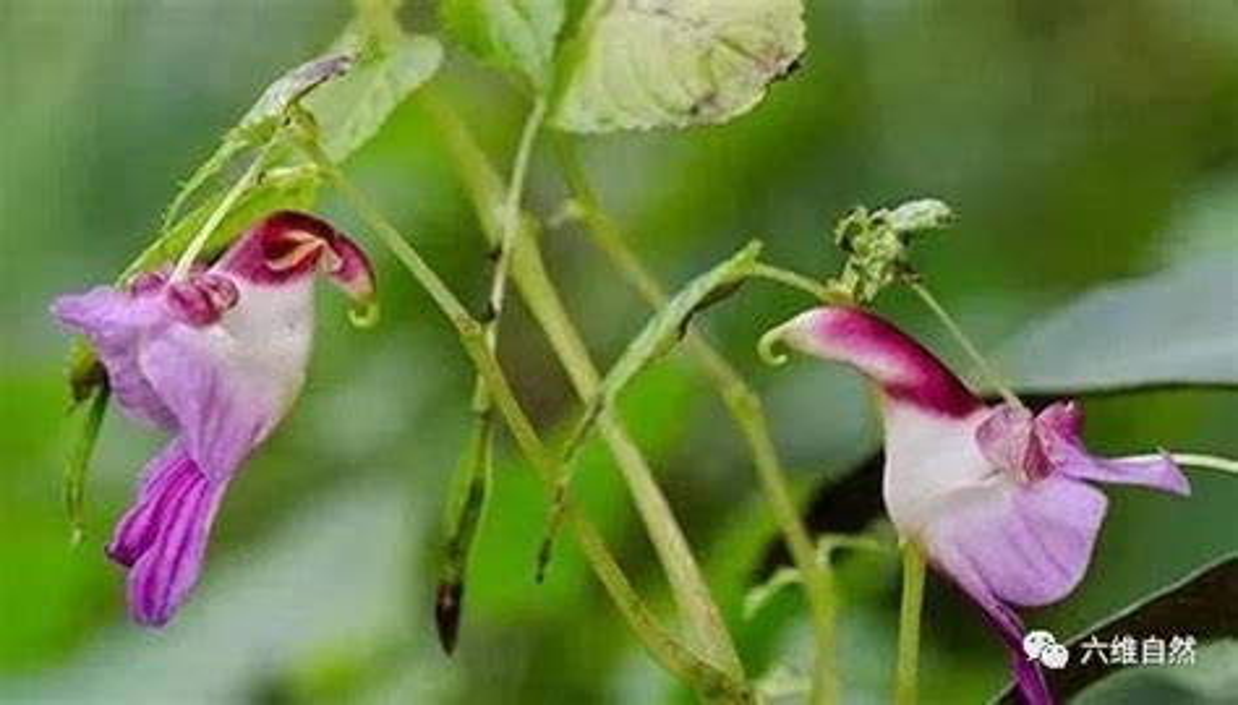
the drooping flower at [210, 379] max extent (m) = 0.047
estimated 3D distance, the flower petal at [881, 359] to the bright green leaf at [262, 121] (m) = 0.074
